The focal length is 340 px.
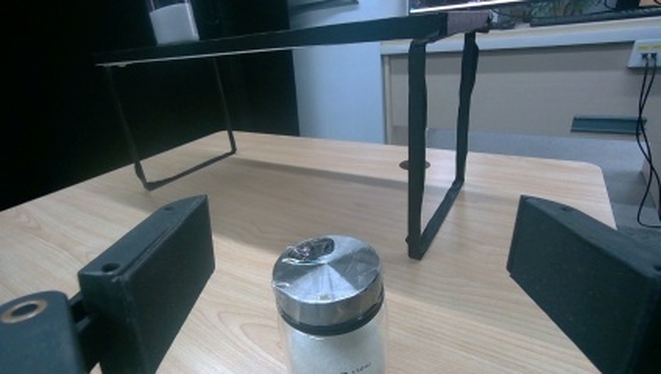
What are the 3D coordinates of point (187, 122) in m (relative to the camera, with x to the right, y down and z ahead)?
(-0.601, -0.273, 1.431)

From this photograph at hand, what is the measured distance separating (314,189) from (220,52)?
11.15 inches

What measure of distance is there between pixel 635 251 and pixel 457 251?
369 mm

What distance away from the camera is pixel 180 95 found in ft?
4.551

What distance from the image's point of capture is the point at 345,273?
0.155 m

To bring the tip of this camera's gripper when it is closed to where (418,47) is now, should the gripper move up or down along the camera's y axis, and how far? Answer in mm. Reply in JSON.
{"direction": "up", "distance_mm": 136}

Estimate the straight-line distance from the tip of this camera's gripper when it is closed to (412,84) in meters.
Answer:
0.255

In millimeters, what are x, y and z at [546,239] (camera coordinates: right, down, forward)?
(52, 13, 82)

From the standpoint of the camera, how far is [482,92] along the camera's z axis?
1.724 metres

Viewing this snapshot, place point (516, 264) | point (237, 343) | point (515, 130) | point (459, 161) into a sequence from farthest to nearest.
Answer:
1. point (515, 130)
2. point (459, 161)
3. point (237, 343)
4. point (516, 264)

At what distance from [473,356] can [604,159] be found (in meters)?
1.803

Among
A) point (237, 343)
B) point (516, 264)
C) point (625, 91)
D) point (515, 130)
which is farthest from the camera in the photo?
point (515, 130)

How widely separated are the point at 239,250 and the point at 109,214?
0.927 feet

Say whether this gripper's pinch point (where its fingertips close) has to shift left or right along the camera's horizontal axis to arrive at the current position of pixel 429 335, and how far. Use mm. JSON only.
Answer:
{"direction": "right", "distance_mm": 80}

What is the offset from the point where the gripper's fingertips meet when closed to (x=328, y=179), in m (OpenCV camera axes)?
(-0.012, -0.020, 0.548)

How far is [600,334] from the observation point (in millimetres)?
69

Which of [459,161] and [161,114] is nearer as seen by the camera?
[459,161]

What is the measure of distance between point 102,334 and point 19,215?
74.2cm

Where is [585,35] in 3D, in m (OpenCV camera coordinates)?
(1.070, -0.637, 1.410)

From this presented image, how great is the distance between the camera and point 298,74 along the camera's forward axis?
7.320 feet

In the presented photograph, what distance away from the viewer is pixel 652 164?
4.837ft

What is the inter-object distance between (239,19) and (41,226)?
1.461 m

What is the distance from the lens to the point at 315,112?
228.5 cm

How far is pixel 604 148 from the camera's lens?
5.213 ft

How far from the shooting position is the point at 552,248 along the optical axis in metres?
0.080

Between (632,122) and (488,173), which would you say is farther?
(632,122)

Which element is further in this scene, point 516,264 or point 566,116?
point 566,116
